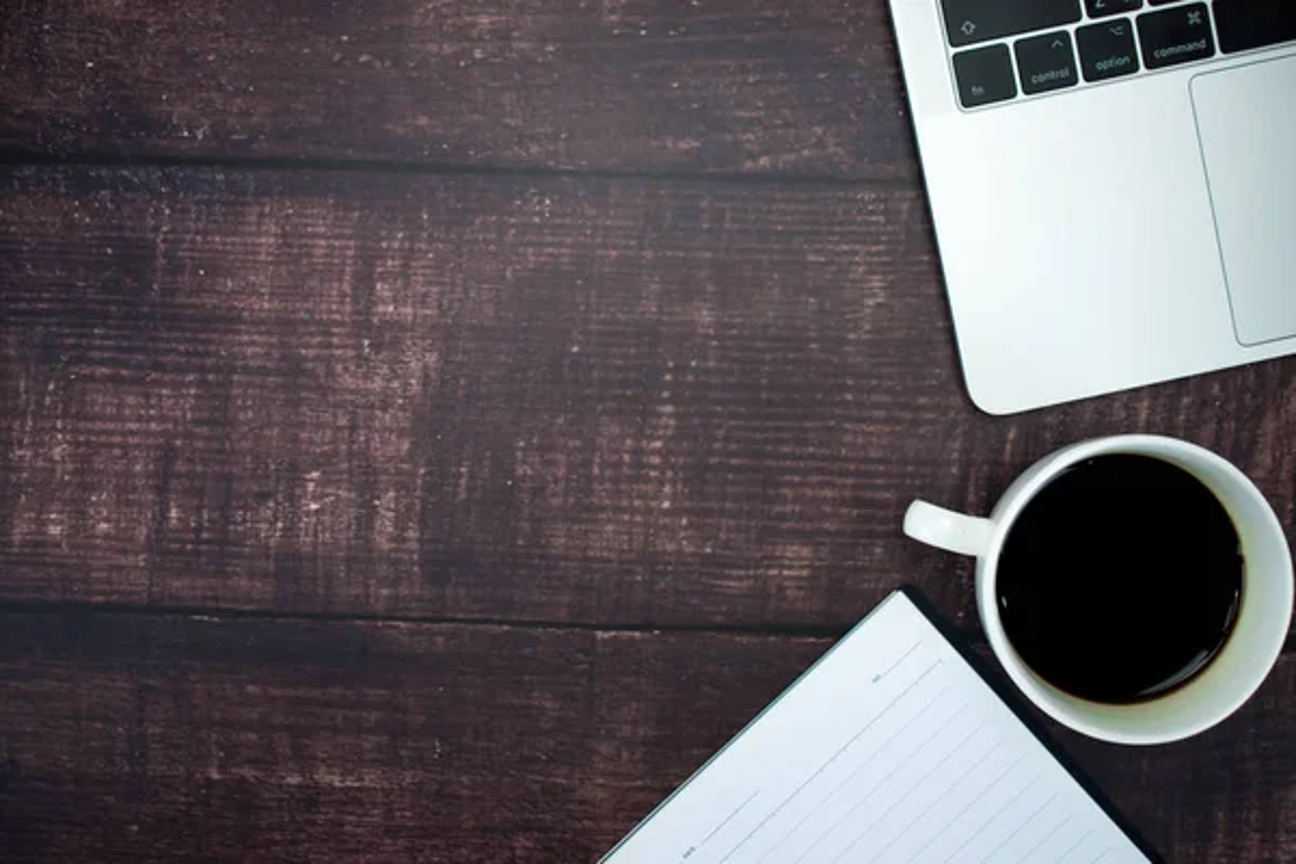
the white coffee cup @ [1225, 664] breadth:
85 millimetres.
the black coffee @ [1119, 579] breadth:
70 millimetres.
the white coffee cup @ [1225, 664] camera depth:
511 millimetres.
camera range to the cup handle @ [947, 530]:
506 millimetres.
